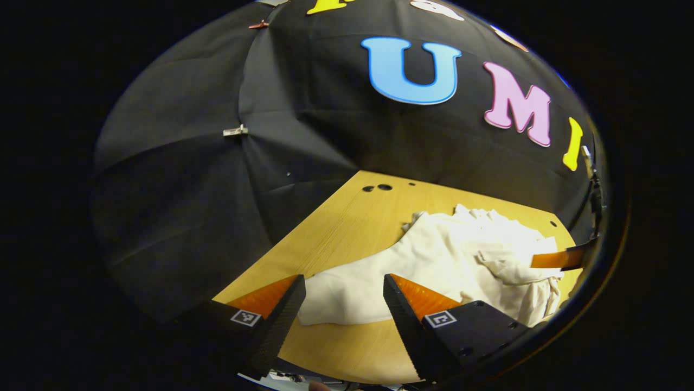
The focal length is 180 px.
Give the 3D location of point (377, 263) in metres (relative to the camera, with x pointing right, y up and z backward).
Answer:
(0.054, -0.128, -0.284)

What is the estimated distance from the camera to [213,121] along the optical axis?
15.09 inches

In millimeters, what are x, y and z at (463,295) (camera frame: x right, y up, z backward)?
(186, -172, -185)

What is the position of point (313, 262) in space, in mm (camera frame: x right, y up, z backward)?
(-60, -131, -297)

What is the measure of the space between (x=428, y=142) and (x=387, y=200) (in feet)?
0.918

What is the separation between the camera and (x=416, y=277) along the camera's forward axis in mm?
242

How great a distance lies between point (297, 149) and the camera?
62.7 centimetres

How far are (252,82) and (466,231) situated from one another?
86.8cm

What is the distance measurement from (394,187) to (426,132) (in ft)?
0.826

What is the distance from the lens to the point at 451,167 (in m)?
0.551

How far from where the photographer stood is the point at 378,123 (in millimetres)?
544

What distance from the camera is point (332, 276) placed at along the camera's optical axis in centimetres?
25.3

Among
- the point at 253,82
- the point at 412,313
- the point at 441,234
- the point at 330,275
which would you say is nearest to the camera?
the point at 412,313

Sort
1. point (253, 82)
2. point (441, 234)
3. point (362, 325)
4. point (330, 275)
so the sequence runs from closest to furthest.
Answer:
point (362, 325) < point (330, 275) < point (441, 234) < point (253, 82)

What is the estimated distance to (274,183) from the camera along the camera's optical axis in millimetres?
632

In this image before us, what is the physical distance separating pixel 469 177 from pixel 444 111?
0.975ft

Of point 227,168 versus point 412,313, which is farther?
point 227,168

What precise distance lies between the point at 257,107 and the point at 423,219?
680 mm

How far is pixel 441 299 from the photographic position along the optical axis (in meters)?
0.086

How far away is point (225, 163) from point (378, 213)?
53.7 centimetres

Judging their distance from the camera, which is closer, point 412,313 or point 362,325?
point 412,313

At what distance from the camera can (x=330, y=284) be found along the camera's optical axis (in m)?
0.236

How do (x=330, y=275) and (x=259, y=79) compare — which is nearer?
(x=330, y=275)
